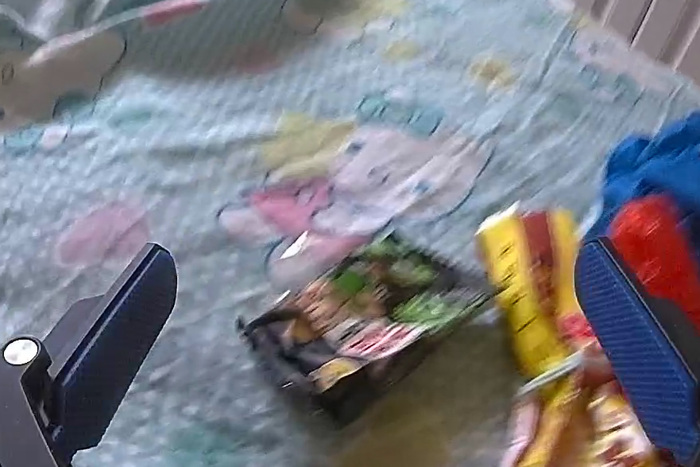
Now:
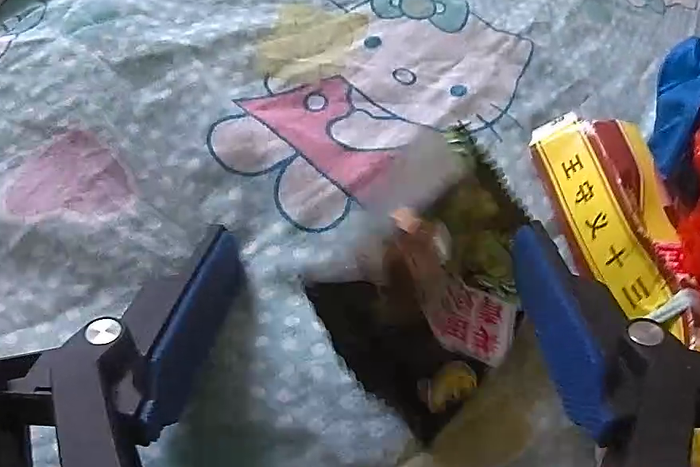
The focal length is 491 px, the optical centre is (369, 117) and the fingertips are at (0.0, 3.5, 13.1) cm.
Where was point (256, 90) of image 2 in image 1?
[258, 183]
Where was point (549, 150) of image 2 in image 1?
[491, 237]
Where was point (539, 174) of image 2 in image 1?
[482, 256]
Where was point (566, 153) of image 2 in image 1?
[503, 239]
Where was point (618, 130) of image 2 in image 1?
[545, 220]
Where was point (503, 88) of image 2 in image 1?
[462, 184]
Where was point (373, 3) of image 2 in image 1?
[358, 113]
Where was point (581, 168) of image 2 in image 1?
[511, 251]
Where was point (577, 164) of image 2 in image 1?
[509, 248]
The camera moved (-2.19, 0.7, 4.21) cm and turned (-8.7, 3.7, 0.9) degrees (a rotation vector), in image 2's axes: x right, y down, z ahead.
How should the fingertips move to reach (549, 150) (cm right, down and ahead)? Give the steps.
Same point in image 1: (491, 237)
Lens distortion: small
With the camera's turn undone = (491, 237) rotated by (8.7, -3.7, -0.9) degrees = (456, 158)
Parallax in x = 456 - 549 = -93 px
Pixels from centre = 456 - 369 = 87 px
Depth = (focal length * move right - pixels from centre * move ahead) / parallax = (491 * (-2.19) - 87 * 4.21) / (-93) = (-1075.29 - 366.27) / (-93) = -1441.56 / (-93) = 15.5 cm
Right of the camera: about 6.0 cm
Down from the camera: about 1.1 cm
From the fingertips = (right, down, depth) - fingertips = (6.0, 1.1, 15.5) - (0.0, 3.5, 13.1) = (6.0, -2.4, 2.4) cm
Between the fingers? no
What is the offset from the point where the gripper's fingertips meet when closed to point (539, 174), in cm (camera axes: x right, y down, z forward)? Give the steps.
Same point in image 1: (482, 256)
Lens distortion: small
With the camera's turn undone = (482, 256) rotated by (8.7, -3.7, -0.9) degrees = (448, 176)
Parallax in x = 448 - 539 = -91 px
Pixels from centre = 448 - 369 = 79 px
Depth = (focal length * move right - pixels from centre * move ahead) / parallax = (491 * (-2.19) - 79 * 4.21) / (-91) = (-1075.29 - 332.59) / (-91) = -1407.88 / (-91) = 15.5 cm
Right of the camera: about 5.7 cm
Down from the camera: about 1.9 cm
From the fingertips = (right, down, depth) - fingertips = (5.7, 1.9, 15.5) - (0.0, 3.5, 13.1) = (5.7, -1.6, 2.4) cm
Between the fingers? no
